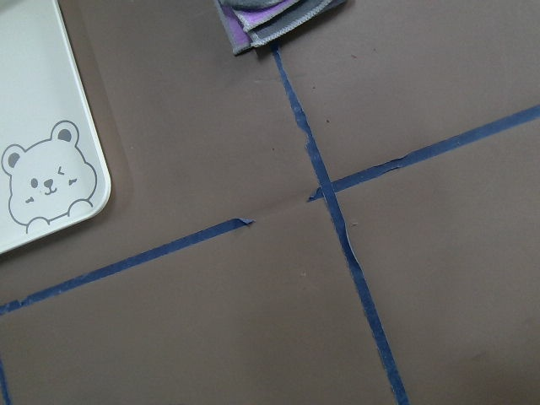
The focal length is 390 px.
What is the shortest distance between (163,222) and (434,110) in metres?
0.268

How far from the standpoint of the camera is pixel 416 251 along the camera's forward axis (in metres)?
0.329

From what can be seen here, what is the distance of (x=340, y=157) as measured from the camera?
1.134 feet

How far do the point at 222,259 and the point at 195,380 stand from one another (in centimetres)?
11.7

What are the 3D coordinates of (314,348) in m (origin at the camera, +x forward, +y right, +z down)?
(0.345, 0.038, 0.130)

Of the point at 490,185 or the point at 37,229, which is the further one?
the point at 37,229

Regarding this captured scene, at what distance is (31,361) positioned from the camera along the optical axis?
1.344 feet

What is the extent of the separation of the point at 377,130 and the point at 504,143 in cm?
10.1

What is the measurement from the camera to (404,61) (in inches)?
13.25

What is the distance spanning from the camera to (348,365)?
0.338 metres

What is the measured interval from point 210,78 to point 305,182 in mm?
138

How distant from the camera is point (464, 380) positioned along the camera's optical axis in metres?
0.317

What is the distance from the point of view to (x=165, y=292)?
379 mm

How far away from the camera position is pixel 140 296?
384 millimetres

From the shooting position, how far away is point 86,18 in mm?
410

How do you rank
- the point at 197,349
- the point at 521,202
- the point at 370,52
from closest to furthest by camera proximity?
the point at 521,202, the point at 370,52, the point at 197,349

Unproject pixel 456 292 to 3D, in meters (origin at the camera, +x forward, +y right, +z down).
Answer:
(0.321, 0.152, 0.075)

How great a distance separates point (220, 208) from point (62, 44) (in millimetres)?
250

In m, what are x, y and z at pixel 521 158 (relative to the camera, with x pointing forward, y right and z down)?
(0.313, 0.202, -0.035)

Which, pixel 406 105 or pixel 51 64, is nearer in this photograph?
pixel 406 105

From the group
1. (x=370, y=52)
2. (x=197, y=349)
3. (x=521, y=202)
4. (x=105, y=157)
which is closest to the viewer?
(x=521, y=202)

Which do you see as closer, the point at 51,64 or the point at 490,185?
the point at 490,185

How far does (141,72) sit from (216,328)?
0.864ft
